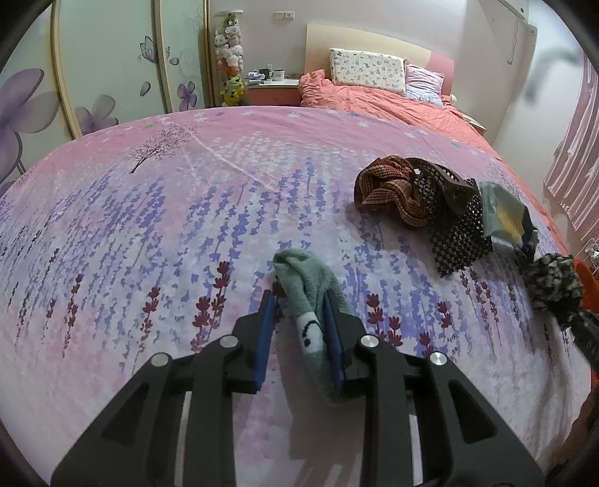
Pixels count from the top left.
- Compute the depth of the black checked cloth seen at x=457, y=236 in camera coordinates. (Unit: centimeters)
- about 15.8 centimeters
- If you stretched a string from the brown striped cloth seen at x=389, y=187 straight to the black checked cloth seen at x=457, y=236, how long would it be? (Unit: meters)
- about 0.074 meters
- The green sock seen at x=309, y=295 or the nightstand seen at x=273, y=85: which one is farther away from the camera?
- the nightstand
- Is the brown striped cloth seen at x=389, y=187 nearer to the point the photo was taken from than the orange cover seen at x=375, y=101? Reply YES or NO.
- YES
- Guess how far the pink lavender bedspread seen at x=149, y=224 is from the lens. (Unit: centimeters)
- about 16.5 centimeters
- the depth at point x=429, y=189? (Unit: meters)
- about 0.155 meters
